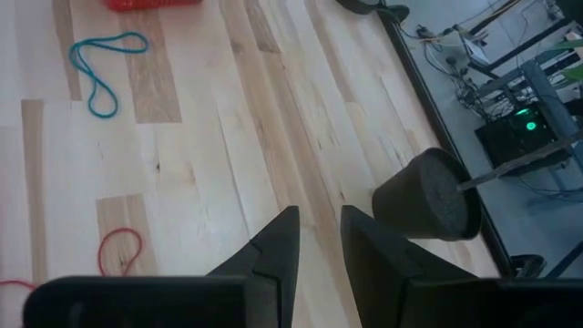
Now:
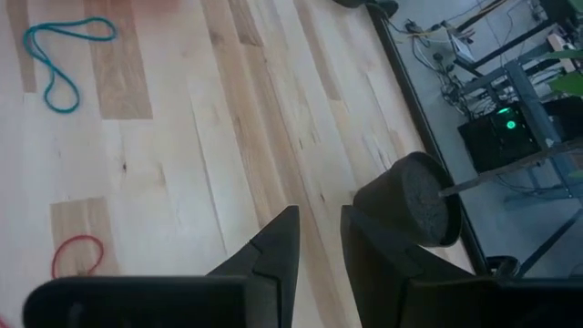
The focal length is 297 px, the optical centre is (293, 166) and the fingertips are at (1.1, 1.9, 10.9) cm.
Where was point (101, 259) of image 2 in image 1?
[140, 250]
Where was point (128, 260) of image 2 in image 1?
[164, 251]
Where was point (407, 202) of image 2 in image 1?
[426, 198]
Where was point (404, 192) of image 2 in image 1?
[423, 188]
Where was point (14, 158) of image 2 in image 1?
[64, 159]
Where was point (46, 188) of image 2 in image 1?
[91, 185]
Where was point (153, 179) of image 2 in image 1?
[184, 177]
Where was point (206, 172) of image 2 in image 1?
[231, 171]
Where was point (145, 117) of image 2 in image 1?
[175, 120]
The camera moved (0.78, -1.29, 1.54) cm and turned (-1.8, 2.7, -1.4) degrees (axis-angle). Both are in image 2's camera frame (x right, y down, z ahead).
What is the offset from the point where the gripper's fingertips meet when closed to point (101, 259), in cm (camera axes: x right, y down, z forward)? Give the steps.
In image 1: (140, 250)
Lens distortion: small
Without the rotation = (140, 250) rotated by (1.8, -2.7, 1.4) degrees = (121, 238)
Shift in y = 238 - 259 = -21 px
Pixels from centre = 238 - 166 = 72 px
Depth = (focal length * move down - pixels from centre * move ahead) / shift = (297 * (-1.29) - 72 * 1.54) / (-21) = (-383.13 - 110.88) / (-21) = -494.01 / (-21) = 23.5 cm
Right of the camera ≈ -15.4 cm
Down from the camera ≈ 7.5 cm
Offset = (right, down, depth) - fingertips = (-15.4, 7.5, 23.5) - (1.1, 1.9, 10.9) = (-16.5, 5.6, 12.6) cm
If I closed now, would that point be between the fingertips? no
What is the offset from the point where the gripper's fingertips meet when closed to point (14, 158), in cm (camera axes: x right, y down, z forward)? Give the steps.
In image 1: (64, 159)
Lens distortion: small
Without the rotation = (64, 159) rotated by (1.8, -2.7, 1.4) degrees = (41, 143)
Shift in x = 41 - 14 = 27 px
Pixels from centre = 41 - 293 = -252 px
Depth = (focal length * move right - pixels from centre * move ahead) / shift = (297 * 0.78 - (-252) * 1.54) / 27 = (231.66 - (-388.08)) / 27 = 619.74 / 27 = 23.0 cm
Right of the camera ≈ -21.9 cm
Down from the camera ≈ -0.6 cm
Offset = (right, down, depth) - fingertips = (-21.9, -0.6, 23.0) - (1.1, 1.9, 10.9) = (-23.0, -2.5, 12.1) cm
If I closed now, would that point be between the fingertips? no
